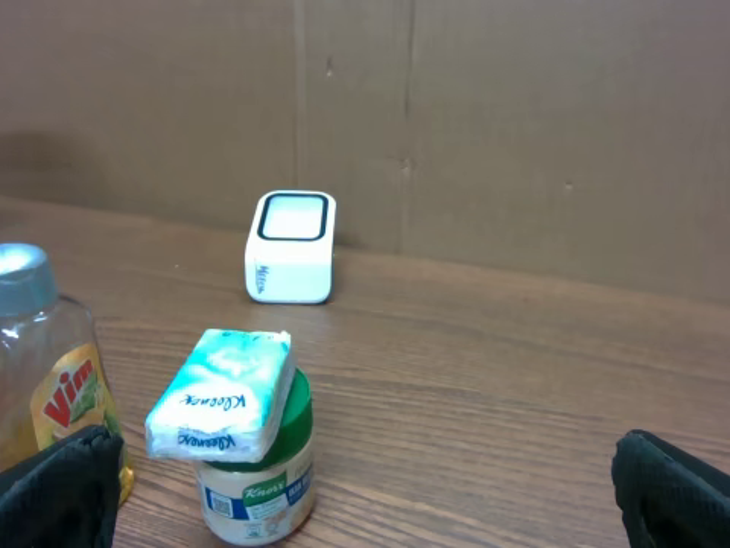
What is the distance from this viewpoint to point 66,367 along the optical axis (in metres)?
0.247

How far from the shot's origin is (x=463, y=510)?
29.9 centimetres

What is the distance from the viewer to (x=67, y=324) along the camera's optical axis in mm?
250

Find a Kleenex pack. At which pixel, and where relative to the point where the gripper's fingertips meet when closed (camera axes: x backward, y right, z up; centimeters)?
(219, 398), offset (-12.6, -6.7, -2.1)

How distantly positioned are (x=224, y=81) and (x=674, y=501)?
0.681 meters

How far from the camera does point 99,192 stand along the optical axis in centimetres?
80.3

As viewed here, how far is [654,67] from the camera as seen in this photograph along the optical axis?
1.596 ft

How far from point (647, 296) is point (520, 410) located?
0.951ft

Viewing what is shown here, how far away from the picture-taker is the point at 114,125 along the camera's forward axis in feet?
2.426

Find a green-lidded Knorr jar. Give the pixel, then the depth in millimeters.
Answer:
(257, 490), 251 millimeters

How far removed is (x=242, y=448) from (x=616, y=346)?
1.274 ft

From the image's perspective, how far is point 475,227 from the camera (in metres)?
0.616

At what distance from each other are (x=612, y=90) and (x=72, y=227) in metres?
0.727

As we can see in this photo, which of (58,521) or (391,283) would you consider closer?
(58,521)

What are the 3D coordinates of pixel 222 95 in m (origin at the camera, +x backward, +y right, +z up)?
(-0.657, -0.188, 0.237)

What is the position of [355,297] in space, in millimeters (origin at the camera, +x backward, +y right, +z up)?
(-546, -10, -26)

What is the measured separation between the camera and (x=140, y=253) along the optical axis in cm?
64.2

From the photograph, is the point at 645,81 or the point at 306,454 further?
the point at 645,81

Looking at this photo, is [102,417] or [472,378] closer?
[102,417]
